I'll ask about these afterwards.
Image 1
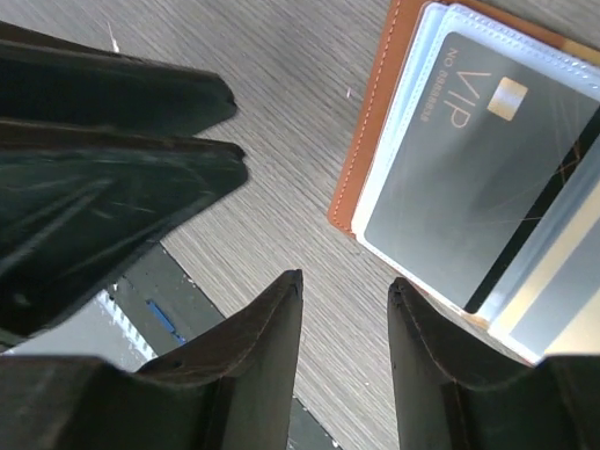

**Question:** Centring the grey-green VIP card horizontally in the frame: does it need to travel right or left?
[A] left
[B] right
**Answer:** A

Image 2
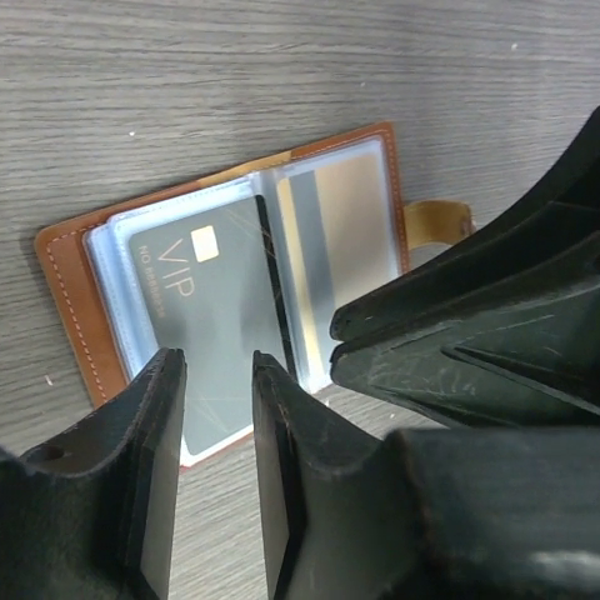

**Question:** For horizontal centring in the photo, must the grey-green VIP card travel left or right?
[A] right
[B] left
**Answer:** A

